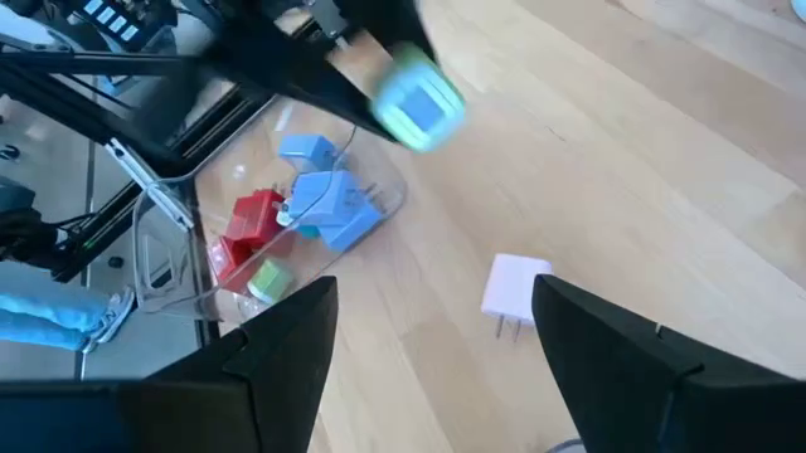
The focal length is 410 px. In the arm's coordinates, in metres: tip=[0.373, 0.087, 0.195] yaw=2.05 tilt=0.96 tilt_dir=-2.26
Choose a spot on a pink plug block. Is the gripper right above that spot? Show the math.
Pink plug block: at (516, 269)
Where the gripper would land: (574, 382)
Gap right in the picture ≈ -0.021 m
Gap up in the picture ≈ 0.075 m
Picture right, in the arm's axes = (cos(yaw), sin(yaw)) = (cos(2.05), sin(2.05)) = (-0.461, 0.887)
Picture up, in the arm's axes = (-sin(yaw), cos(yaw)) = (-0.887, -0.461)
Move = gap right × picture right + gap up × picture up = -0.021 × (-0.461, 0.887) + 0.075 × (-0.887, -0.461) = (-0.057, -0.053) m
New position = tip + move = (0.373, 0.087) + (-0.057, -0.053) = (0.316, 0.034) m
Distance to move = √((-0.057)² + (-0.053)²) = 0.078 m
Lined up (within 0.02 m)? 0.078 ≥ 0.02, so no
